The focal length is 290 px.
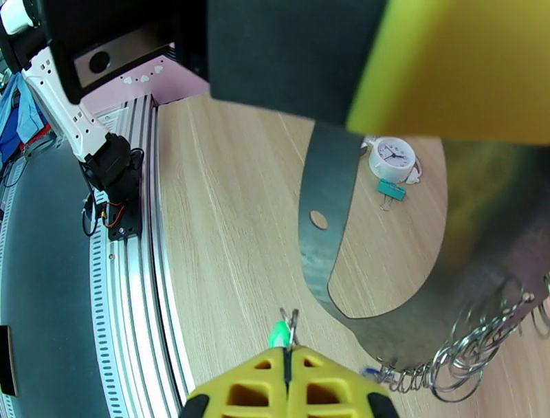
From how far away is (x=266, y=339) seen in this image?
1.268 feet

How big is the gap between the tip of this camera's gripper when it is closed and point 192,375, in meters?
0.350

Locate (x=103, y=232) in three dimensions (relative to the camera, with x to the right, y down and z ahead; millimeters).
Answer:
(-340, 29, 458)

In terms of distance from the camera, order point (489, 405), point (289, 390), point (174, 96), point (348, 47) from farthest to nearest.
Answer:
1. point (174, 96)
2. point (489, 405)
3. point (289, 390)
4. point (348, 47)

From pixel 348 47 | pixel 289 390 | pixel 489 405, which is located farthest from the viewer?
pixel 489 405

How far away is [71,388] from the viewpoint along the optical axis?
30.7cm

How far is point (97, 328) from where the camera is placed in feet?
1.221

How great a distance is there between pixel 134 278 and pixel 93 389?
0.717 feet

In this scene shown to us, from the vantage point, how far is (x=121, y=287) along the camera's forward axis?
1.352 feet

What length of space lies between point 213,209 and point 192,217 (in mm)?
40

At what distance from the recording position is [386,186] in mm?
504

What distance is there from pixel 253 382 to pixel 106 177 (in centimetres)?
43.0

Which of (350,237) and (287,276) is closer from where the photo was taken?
(287,276)

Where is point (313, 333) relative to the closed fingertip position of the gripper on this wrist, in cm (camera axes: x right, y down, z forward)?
(3.9, 12.1, 30.4)

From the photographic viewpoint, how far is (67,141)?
578 mm

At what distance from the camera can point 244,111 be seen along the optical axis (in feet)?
1.995

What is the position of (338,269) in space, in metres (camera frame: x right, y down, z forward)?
(0.083, 0.083, 0.442)

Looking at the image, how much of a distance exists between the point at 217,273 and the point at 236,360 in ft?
0.448

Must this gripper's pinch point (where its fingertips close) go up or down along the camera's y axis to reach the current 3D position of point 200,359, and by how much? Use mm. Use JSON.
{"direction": "down", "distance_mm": 158}

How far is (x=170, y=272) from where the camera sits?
0.431 m

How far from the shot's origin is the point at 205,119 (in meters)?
0.595

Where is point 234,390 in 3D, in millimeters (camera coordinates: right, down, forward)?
(-14, 47, 67)

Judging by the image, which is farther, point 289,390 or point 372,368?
point 372,368

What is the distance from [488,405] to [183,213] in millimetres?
659

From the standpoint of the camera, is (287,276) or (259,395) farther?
(287,276)

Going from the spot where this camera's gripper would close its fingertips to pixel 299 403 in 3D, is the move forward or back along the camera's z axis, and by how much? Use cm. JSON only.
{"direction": "back", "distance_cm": 3.1}

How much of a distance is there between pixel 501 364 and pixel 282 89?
57.9 centimetres
